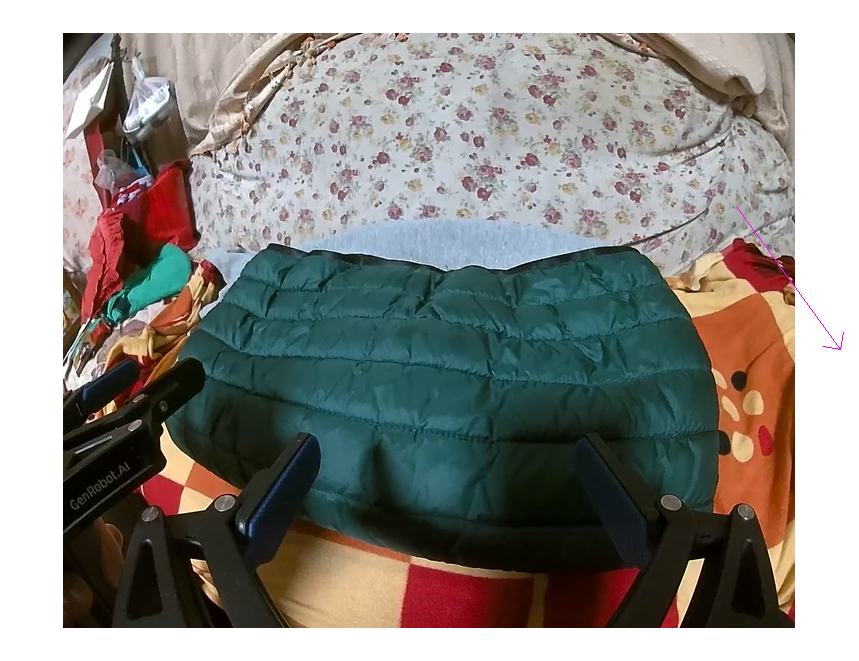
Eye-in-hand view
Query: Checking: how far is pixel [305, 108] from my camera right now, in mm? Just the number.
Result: 493
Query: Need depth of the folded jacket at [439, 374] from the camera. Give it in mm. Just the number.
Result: 176
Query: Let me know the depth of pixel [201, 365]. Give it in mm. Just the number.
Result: 131
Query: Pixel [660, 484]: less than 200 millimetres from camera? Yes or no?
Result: yes
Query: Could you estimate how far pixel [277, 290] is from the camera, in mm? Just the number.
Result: 294
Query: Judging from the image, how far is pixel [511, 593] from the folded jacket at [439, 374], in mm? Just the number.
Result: 155
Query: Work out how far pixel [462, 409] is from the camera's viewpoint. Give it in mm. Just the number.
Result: 159
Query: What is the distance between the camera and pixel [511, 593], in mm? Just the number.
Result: 141
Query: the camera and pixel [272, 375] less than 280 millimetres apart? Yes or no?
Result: yes
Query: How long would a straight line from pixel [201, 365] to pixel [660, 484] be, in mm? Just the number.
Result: 252
